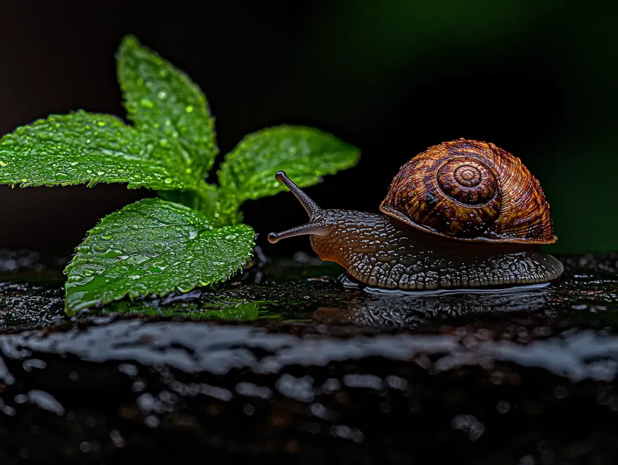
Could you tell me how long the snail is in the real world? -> 3.8 cm, roughly.
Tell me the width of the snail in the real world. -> Roughly 1.9 cm.
